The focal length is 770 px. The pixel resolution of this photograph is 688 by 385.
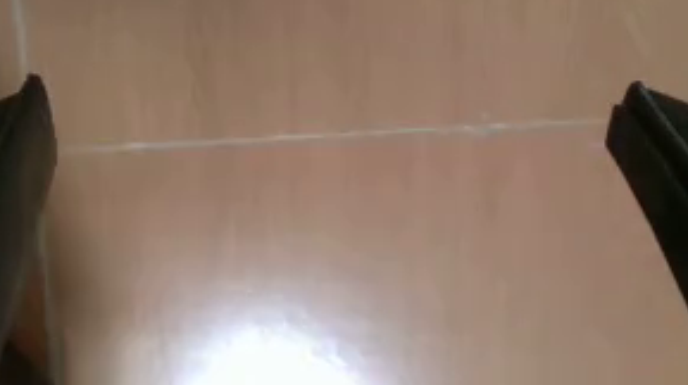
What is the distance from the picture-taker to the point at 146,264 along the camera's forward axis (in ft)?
2.26

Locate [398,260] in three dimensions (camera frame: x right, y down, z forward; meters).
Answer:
(0.049, 0.060, 0.716)

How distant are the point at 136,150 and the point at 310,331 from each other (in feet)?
0.75

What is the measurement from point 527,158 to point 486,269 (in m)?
0.11

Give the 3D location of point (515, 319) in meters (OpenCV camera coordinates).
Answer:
(0.158, 0.116, 0.740)

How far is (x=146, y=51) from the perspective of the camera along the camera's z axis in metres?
0.65

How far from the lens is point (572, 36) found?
2.279ft

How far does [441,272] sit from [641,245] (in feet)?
0.61

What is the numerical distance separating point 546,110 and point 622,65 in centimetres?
7.8

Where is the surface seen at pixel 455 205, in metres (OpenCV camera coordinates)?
(0.100, 0.011, 0.712)

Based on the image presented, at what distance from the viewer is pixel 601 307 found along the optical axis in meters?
0.75

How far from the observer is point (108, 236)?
2.232 ft

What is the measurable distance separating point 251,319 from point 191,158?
0.519 feet

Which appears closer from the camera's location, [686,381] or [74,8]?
[74,8]

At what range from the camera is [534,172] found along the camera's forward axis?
71.5cm

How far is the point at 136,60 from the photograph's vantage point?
65.2 centimetres

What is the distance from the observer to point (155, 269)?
69.1 centimetres

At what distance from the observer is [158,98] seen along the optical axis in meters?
0.66

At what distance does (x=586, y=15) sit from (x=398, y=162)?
0.686ft
